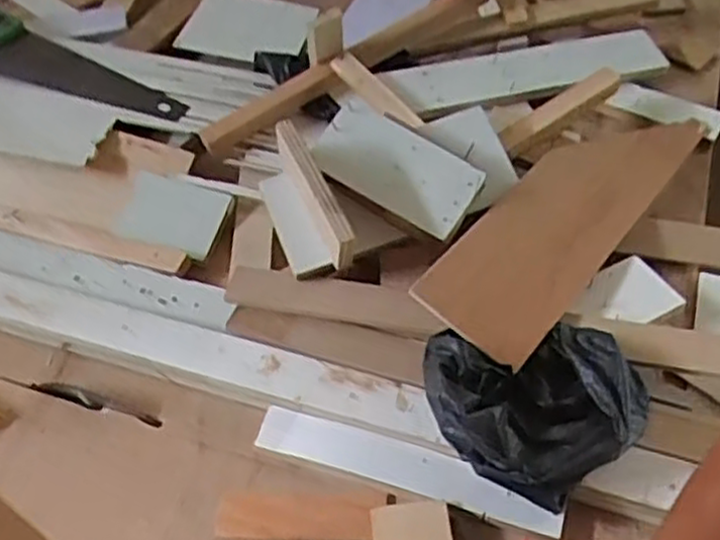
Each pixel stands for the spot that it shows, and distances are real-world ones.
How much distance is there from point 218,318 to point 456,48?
0.571 m

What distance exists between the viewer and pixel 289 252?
852 millimetres

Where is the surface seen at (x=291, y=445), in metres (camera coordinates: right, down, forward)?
(-0.067, 0.171, 0.740)

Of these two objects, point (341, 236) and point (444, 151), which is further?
point (444, 151)

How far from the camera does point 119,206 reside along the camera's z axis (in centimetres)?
94.8

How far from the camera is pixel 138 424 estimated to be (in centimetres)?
78.4

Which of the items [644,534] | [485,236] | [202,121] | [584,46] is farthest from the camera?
[584,46]

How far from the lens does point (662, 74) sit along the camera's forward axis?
110.1 cm

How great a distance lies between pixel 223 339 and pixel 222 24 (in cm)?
55.1

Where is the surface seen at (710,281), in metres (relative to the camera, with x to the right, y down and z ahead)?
(0.395, 0.013, 0.867)

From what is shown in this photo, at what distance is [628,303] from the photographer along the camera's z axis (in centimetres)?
81.6

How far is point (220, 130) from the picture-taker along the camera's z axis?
100.7cm

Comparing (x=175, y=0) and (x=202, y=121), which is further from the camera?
(x=175, y=0)

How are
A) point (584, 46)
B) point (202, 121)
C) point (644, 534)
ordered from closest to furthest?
point (644, 534)
point (202, 121)
point (584, 46)

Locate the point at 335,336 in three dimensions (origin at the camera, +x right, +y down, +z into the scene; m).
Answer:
(-0.026, 0.070, 0.813)

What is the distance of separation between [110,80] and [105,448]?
0.515m

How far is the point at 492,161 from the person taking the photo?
875mm

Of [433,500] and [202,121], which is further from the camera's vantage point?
[202,121]

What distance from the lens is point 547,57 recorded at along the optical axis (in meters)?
1.117

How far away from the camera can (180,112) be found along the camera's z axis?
1.031m

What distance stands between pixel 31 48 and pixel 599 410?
896mm

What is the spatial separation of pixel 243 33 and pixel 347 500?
27.11 inches

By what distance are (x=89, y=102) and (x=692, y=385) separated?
800 millimetres
